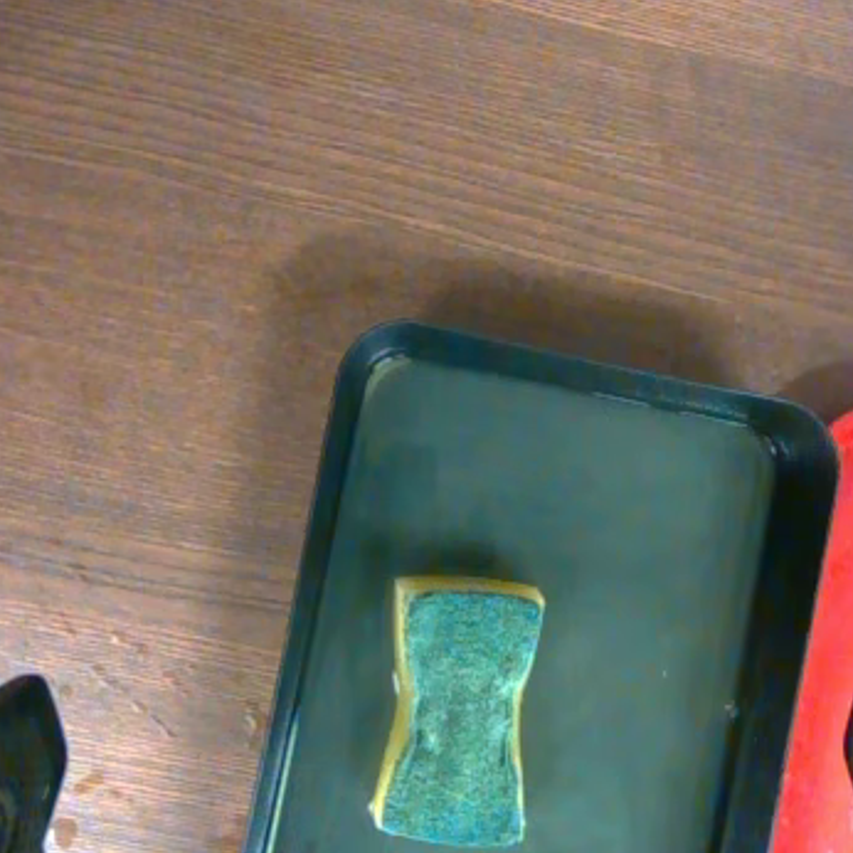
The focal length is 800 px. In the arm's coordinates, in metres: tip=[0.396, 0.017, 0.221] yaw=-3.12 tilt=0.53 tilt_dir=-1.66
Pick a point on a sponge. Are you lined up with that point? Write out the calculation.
Sponge: pixel (467, 620)
Where the gripper would land: (422, 559)
Error right in the picture ~ 0.016 m
Error up in the picture ~ -0.020 m
Picture right, in the arm's axes = (cos(yaw), sin(yaw)) = (cos(-3.12), sin(-3.12)) = (-1.000, -0.022)
Picture up, in the arm's axes = (-sin(yaw), cos(yaw)) = (0.022, -1.000)
Move = error right * picture right + error up * picture up = 0.016 * (-1.000, -0.022) + (-0.020) * (0.022, -1.000) = (-0.016, 0.020) m
Target = tip + move = (0.396, 0.017) + (-0.016, 0.020) = (0.380, 0.037) m
Length of the move = sqrt((-0.016)**2 + 0.020**2) = 0.026 m
Lined up (within 0.02 m)? 0.026 >= 0.02, so no
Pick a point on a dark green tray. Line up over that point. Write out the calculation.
Dark green tray: pixel (610, 484)
Where the gripper would land: (422, 559)
Error right in the picture ~ 0.076 m
Error up in the picture ~ 0.030 m
Picture right, in the arm's axes = (cos(yaw), sin(yaw)) = (cos(-3.12), sin(-3.12)) = (-1.000, -0.022)
Picture up, in the arm's axes = (-sin(yaw), cos(yaw)) = (0.022, -1.000)
Move = error right * picture right + error up * picture up = 0.076 * (-1.000, -0.022) + 0.030 * (0.022, -1.000) = (-0.075, -0.032) m
Target = tip + move = (0.396, 0.017) + (-0.075, -0.032) = (0.321, -0.015) m
Length of the move = sqrt((-0.075)**2 + (-0.032)**2) = 0.082 m
Lined up before the move (within 0.02 m)? 0.082 >= 0.02, so no
